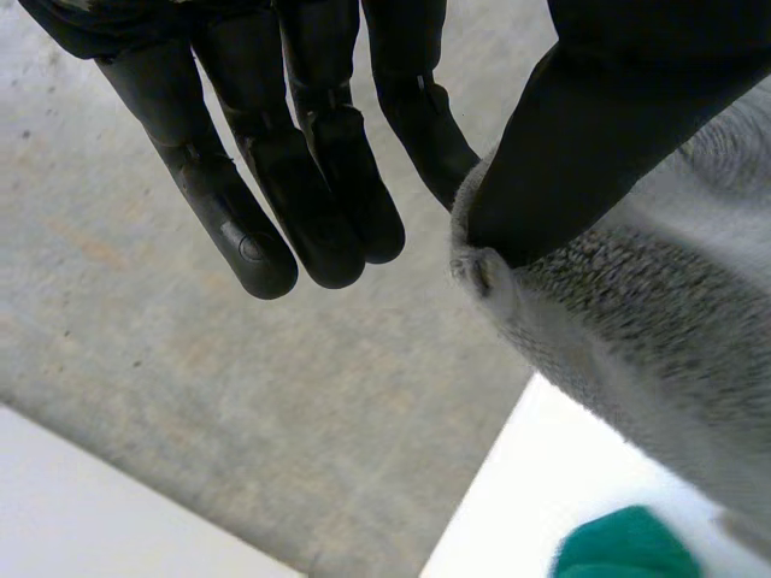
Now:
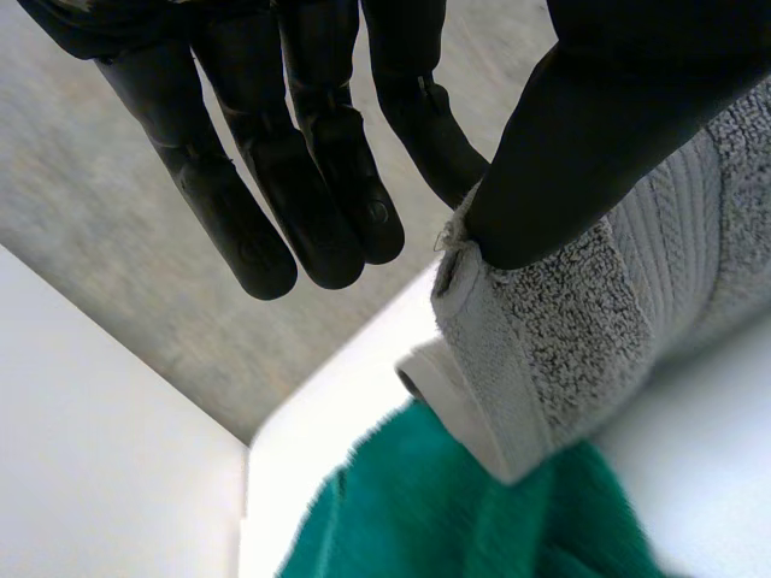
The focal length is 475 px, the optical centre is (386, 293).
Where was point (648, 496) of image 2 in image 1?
out of view
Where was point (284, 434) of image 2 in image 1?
out of view
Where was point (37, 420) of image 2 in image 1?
out of view
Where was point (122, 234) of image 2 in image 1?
[251, 456]
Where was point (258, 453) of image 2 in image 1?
out of view
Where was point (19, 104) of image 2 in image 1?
[159, 377]
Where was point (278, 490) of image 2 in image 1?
out of view
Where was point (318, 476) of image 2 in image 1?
out of view
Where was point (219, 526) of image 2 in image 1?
out of view
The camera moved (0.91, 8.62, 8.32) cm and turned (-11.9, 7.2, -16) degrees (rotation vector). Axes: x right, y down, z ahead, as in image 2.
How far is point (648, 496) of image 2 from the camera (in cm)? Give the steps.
Match in image 1: out of view, so can't triangulate
Estimated depth ≈ 21.4 cm
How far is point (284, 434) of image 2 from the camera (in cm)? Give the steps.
Match in image 1: out of view, so can't triangulate
Estimated depth ≈ 55.1 cm
